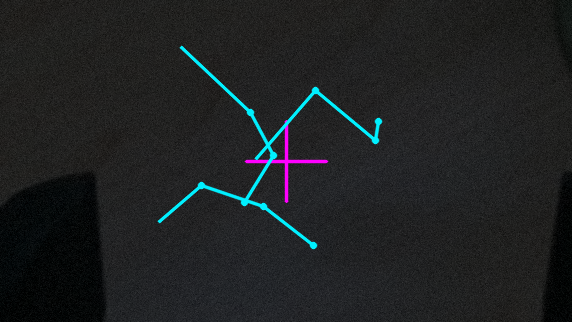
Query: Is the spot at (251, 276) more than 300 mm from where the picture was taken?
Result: No.
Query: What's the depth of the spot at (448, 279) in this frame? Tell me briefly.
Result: The camera depth at the spot at (448, 279) is 160 mm.
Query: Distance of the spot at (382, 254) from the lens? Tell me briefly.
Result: The spot at (382, 254) sits 163 mm from the camera.
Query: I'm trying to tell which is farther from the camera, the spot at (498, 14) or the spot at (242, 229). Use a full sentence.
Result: Of the two, the spot at (498, 14) and the spot at (242, 229), the farther is the spot at (498, 14).
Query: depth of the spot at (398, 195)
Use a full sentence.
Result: The camera is separated from the spot at (398, 195) by 174 mm.
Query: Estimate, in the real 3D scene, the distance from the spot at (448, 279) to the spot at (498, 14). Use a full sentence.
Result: The distance separating the spot at (448, 279) and the spot at (498, 14) is roughly 97 mm.
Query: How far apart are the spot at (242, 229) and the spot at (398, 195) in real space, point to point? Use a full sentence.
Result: The spot at (242, 229) and the spot at (398, 195) sit about 41 mm from each other.
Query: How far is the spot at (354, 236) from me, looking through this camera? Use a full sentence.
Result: The distance between the lens and the spot at (354, 236) is 166 mm.
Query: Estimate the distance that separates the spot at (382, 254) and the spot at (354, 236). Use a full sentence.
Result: The spot at (354, 236) lies at a distance from the spot at (382, 254) of about 8 mm.
